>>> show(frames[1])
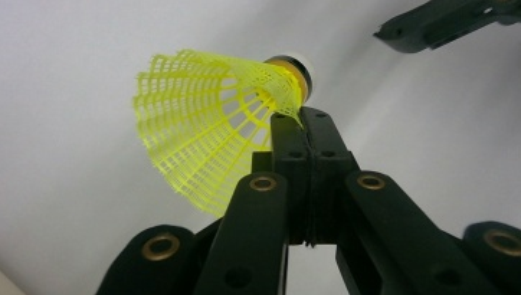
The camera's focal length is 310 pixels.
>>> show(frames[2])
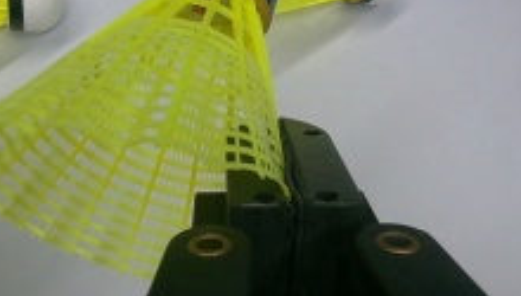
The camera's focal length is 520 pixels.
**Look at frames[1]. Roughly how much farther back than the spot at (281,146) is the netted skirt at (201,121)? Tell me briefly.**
It's 6 centimetres farther away.

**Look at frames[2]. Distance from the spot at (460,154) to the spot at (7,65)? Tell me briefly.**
The distance is about 22 centimetres.

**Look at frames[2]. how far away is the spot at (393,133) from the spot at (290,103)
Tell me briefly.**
Roughly 5 centimetres.

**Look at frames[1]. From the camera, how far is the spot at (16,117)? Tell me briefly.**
It's 20 centimetres away.

